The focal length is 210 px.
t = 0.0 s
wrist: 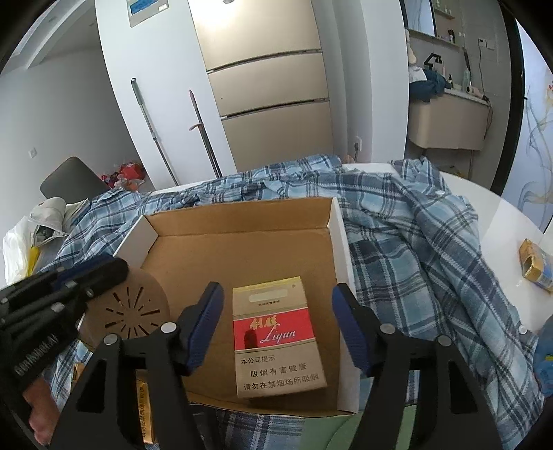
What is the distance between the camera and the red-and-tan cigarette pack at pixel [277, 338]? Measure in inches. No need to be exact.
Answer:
5
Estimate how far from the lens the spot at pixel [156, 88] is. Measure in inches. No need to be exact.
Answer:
43
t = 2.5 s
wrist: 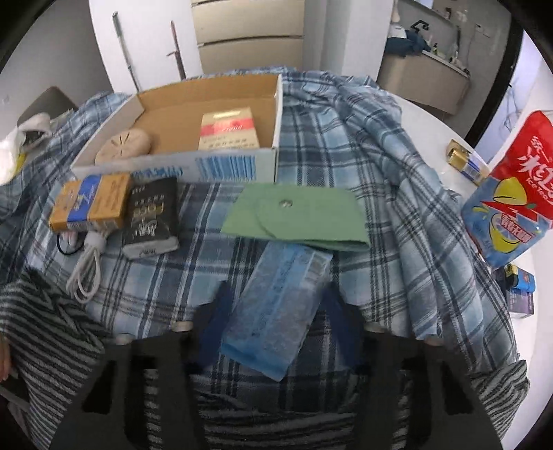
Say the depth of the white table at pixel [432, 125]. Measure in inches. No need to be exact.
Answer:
11
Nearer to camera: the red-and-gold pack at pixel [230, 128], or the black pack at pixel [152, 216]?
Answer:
black pack
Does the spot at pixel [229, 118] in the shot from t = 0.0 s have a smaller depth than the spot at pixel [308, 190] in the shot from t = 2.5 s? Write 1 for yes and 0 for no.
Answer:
0
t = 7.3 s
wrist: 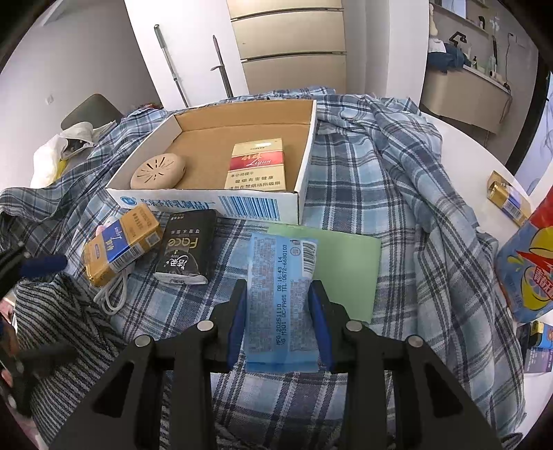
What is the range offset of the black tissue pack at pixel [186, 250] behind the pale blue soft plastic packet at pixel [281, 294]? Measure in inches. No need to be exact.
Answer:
2
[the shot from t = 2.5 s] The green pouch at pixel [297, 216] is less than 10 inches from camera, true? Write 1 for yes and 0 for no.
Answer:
1
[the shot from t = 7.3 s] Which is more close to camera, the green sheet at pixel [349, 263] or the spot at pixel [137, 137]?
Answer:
green sheet at pixel [349, 263]
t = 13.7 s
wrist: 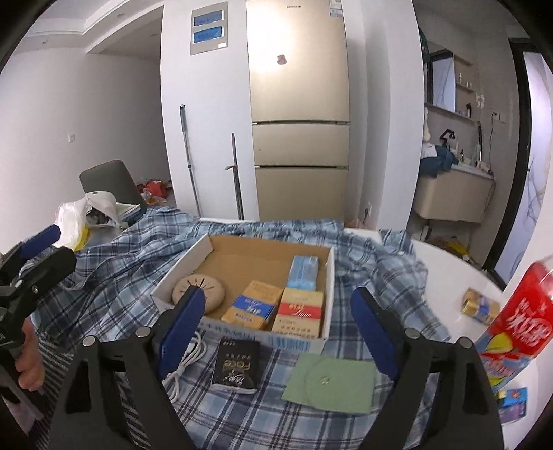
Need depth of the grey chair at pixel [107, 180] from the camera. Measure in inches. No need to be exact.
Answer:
31
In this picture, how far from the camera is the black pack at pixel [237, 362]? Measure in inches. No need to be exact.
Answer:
8
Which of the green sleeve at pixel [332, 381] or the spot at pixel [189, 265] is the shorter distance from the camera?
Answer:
green sleeve at pixel [332, 381]
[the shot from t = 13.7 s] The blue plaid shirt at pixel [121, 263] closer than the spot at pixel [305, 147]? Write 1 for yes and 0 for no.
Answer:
1
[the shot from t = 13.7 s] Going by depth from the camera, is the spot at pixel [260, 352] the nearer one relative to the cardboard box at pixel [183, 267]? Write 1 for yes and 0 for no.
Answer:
1
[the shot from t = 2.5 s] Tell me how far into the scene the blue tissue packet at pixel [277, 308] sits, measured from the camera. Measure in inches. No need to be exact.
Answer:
4
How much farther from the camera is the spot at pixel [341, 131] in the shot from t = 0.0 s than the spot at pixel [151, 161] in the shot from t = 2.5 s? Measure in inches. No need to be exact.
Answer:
50
